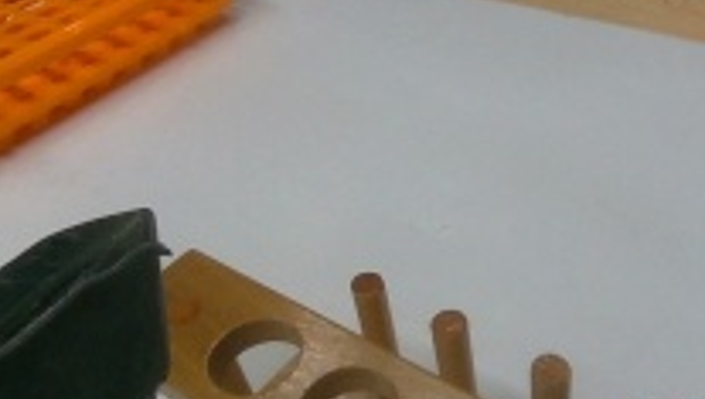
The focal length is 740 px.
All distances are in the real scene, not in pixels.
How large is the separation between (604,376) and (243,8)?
0.39 meters

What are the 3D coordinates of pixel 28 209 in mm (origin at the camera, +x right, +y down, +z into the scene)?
(-162, 5, 399)

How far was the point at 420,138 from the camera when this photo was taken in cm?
38.1

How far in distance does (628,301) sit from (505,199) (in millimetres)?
79

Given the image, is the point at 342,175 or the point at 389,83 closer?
the point at 342,175

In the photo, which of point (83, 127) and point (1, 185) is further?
point (83, 127)

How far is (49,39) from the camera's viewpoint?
44.5 cm

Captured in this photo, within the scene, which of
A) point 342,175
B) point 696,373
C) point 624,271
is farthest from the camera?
point 342,175

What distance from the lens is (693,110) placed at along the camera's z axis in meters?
0.35

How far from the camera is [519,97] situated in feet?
1.29

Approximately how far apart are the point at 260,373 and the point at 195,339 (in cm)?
10.3

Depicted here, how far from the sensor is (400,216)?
338mm

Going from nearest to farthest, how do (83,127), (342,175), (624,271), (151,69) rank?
(624,271), (342,175), (83,127), (151,69)

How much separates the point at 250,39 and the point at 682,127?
0.938ft

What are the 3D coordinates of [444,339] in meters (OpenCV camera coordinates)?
(0.024, 0.036, 0.191)

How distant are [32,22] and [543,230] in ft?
1.09

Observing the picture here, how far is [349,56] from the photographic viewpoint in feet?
1.52

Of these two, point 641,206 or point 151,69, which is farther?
point 151,69

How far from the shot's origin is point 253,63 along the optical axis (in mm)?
477

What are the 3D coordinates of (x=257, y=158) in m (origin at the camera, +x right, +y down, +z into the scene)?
(-0.048, -0.021, 0.395)

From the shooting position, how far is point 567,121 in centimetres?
36.8

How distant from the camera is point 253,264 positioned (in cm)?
33.3

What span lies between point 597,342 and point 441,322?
9.8cm
